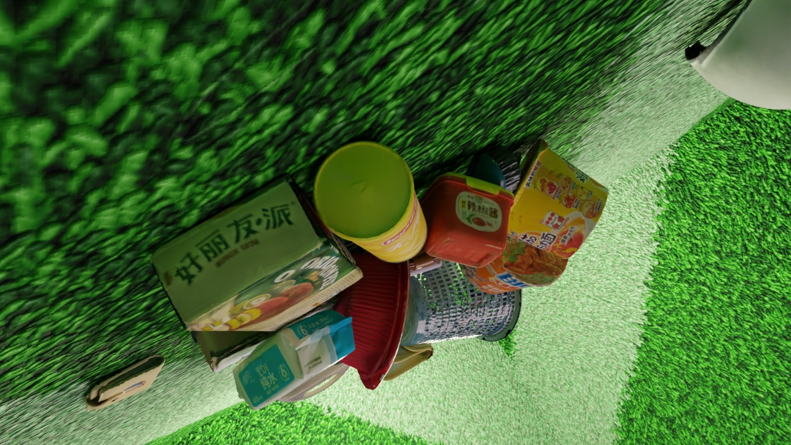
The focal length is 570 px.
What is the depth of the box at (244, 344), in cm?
69.5
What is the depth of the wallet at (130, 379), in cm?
69.1
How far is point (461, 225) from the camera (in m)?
0.574
